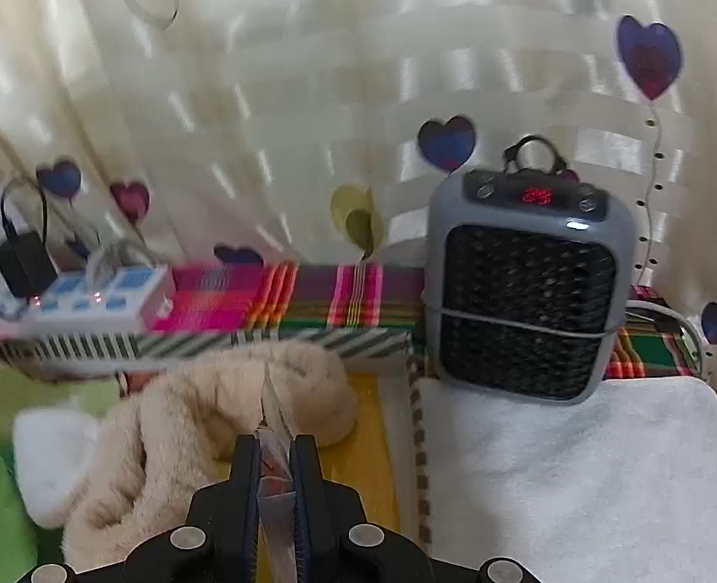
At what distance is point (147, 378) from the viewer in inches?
10.51

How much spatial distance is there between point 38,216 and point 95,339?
19.9 centimetres

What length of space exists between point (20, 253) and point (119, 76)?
0.20m

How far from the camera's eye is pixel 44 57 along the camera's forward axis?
293mm

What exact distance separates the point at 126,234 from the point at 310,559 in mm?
422

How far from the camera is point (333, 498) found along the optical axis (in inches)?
3.40

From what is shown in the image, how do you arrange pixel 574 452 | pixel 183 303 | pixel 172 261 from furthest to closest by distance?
pixel 172 261 → pixel 183 303 → pixel 574 452

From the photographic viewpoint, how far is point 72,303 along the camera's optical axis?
0.35 m

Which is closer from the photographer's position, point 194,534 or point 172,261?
point 194,534

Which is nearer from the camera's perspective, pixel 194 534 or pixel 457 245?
pixel 194 534

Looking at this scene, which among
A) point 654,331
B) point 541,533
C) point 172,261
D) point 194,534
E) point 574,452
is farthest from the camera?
point 172,261

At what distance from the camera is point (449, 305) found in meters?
0.24

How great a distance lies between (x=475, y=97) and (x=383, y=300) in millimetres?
176

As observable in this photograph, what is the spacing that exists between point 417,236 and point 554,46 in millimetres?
194

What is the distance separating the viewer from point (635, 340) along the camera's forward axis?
1.021 ft

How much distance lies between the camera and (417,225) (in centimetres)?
36.3

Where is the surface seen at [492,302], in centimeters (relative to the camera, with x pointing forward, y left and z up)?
(23.4, -7.2, -0.4)

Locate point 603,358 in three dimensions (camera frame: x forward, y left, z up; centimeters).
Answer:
(22.6, -14.2, -3.4)

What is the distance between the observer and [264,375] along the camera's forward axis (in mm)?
201

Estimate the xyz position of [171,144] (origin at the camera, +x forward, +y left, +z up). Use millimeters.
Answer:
(325, 145, 122)

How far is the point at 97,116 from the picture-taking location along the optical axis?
345 mm

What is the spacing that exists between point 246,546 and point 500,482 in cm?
18.0

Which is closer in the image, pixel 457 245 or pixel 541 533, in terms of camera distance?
pixel 541 533
